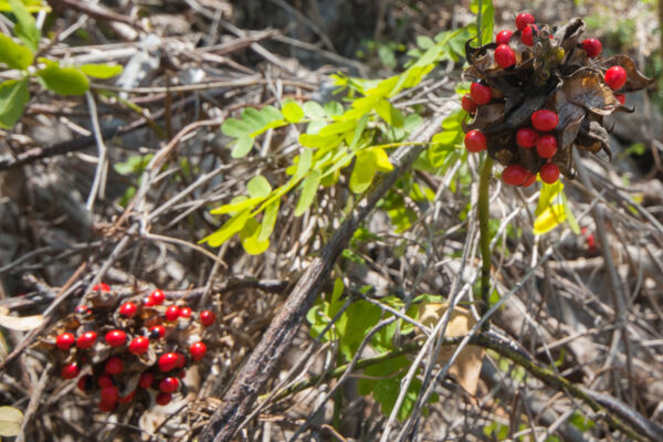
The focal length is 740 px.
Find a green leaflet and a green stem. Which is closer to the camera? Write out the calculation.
Green leaflet: pixel (63, 80), depth ~ 21.8 cm
Green stem: pixel (484, 235), depth ~ 18.1 cm
Compare the depths: 18.1 < 21.8
Closer to the camera: green stem
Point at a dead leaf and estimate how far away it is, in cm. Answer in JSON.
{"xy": [455, 329], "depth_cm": 19.5}
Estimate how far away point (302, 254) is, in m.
0.224
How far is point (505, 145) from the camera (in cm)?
15.6
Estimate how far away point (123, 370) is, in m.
0.203
